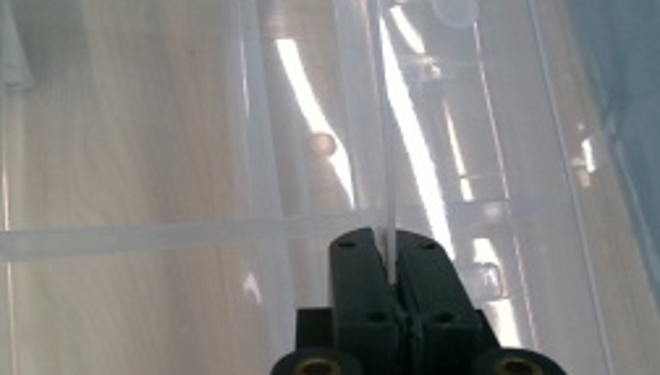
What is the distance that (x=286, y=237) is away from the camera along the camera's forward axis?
28.5cm

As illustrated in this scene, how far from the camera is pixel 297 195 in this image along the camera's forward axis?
0.292 metres

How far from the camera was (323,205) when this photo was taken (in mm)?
292

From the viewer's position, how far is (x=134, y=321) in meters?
0.258

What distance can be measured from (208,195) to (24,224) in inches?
3.28

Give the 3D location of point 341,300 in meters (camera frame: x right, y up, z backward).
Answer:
(0.002, -0.017, -0.087)

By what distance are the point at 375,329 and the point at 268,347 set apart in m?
0.201

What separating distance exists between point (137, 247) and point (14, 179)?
63 mm

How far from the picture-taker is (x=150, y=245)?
0.271 metres

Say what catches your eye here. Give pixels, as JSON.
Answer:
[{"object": "thin clear lid rib", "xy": [370, 79]}]

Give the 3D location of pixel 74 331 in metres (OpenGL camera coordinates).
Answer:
(-0.114, -0.065, -0.250)

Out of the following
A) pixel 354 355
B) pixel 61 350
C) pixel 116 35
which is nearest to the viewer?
pixel 354 355

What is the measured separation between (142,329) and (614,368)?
0.812ft

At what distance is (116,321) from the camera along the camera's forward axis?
25.6 cm

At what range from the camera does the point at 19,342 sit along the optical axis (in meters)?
0.243

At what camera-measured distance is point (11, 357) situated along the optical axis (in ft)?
0.788

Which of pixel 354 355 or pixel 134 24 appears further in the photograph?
pixel 134 24

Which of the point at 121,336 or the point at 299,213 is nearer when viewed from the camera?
the point at 121,336
